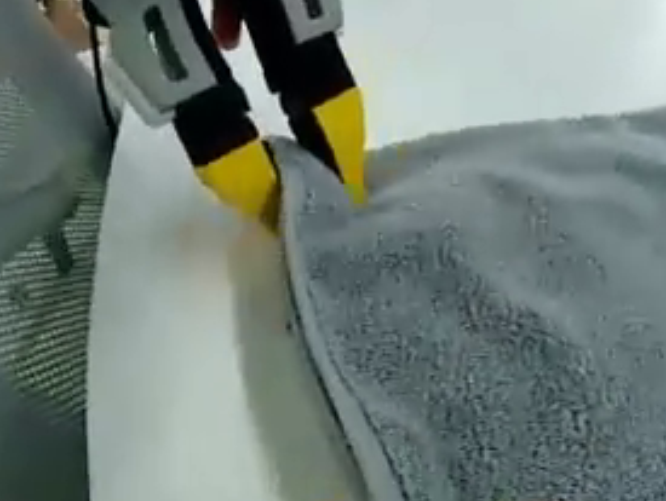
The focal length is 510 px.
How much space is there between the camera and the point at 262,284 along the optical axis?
7.68 inches

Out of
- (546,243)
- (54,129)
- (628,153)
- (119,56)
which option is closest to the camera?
(119,56)

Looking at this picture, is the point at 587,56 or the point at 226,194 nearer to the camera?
the point at 226,194

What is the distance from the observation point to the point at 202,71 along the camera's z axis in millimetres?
161

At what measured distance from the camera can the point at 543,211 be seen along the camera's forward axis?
195mm

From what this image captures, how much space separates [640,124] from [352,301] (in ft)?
0.653

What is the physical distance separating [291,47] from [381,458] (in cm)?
14.3

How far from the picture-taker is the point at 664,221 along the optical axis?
0.616ft

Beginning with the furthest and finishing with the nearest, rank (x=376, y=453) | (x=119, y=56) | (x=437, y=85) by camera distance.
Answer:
(x=437, y=85)
(x=119, y=56)
(x=376, y=453)

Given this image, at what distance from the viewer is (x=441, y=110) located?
28.2 cm

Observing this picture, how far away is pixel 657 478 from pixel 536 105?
234 mm

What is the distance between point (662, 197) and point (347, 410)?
0.173 m

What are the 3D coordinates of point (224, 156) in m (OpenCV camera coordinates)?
(-0.039, -0.034, 0.178)

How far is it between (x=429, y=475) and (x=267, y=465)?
50 mm

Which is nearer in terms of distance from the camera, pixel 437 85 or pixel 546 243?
pixel 546 243

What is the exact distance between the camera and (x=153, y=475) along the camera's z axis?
0.142 m

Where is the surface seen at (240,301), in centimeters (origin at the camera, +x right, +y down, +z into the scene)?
(-3.5, 1.9, 19.0)

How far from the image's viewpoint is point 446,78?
1.023 feet

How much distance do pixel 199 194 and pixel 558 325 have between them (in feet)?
0.554

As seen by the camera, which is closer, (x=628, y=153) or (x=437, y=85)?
(x=628, y=153)

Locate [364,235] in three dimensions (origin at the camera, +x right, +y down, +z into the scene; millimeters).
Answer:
(12, -5, 188)

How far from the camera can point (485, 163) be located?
221 mm

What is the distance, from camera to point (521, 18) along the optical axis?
1.339 feet
